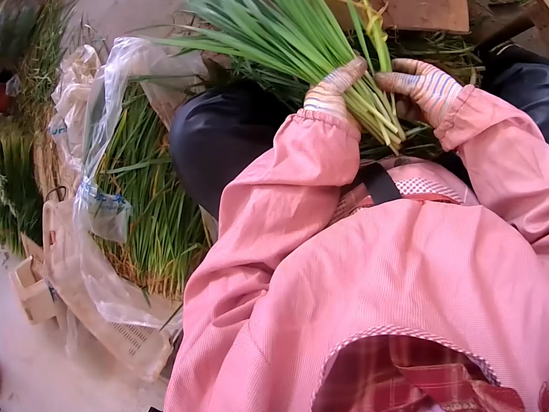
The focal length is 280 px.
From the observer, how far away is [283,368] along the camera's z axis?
0.152m

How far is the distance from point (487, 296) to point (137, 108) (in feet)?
2.227

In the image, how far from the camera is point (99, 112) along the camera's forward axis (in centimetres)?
57.9

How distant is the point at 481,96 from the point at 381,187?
0.159 metres

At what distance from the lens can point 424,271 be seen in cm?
16.8

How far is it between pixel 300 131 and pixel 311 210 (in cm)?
8.6

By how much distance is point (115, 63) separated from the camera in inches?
18.12

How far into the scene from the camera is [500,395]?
0.224 feet

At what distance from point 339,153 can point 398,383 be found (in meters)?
0.233

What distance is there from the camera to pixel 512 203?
21.6cm

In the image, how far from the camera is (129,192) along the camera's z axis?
1.941ft

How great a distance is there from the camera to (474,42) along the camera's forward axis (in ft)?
1.609

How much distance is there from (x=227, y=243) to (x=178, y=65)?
45.1cm

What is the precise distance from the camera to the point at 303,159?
0.301 metres

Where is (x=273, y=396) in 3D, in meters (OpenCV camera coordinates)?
(-0.007, 0.113, 0.142)

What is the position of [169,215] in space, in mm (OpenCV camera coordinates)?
(-231, 20, 588)

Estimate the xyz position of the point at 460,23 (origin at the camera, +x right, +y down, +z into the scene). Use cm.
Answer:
(24.2, -26.3, 26.8)
